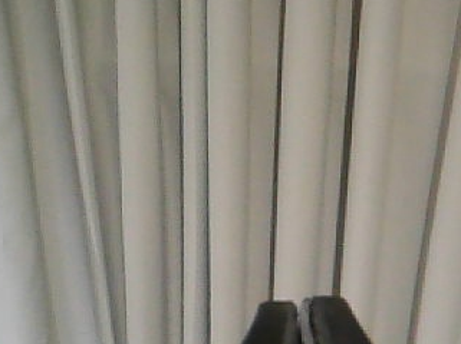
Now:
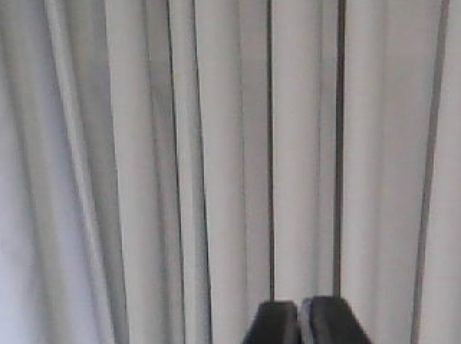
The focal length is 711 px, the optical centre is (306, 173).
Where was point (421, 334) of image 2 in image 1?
[418, 342]
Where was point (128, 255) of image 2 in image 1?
[130, 255]
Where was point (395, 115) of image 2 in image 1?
[404, 126]
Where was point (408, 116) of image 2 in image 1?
[417, 128]
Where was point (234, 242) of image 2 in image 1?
[237, 246]
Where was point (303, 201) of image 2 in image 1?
[307, 208]
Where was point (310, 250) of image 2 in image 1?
[312, 255]
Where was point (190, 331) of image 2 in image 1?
[189, 330]
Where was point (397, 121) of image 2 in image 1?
[405, 132]
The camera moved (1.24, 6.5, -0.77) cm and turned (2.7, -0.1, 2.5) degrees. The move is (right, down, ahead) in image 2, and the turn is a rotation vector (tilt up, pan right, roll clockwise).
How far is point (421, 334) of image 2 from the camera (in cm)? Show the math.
Match in image 1: (418, 342)
Lens distortion: small
Without the rotation = (418, 342) rotated by (-2.7, 0.1, -2.5) degrees = (429, 373)
Disparity in y = 373 - 334 = 39 px
Pixels from centre = 373 - 173 = 200 px
Depth = (focal length · move down - pixels from centre · move ahead) / disparity = (711 · 6.5 - 200 · (-0.77)) / 39 = (4621.5 - (-154)) / 39 = 4775.5 / 39 = 122.4 cm
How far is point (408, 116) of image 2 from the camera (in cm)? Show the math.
Match in image 1: (417, 128)
Lens distortion: small
Without the rotation = (417, 128) rotated by (-2.7, 0.1, -2.5) degrees = (417, 157)
Disparity in y = 157 - 116 = 41 px
Pixels from centre = 157 - 173 = -16 px
Depth = (focal length · move down - pixels from centre · move ahead) / disparity = (711 · 6.5 - (-16) · (-0.77)) / 41 = (4621.5 - 12.32) / 41 = 4609.18 / 41 = 112.4 cm
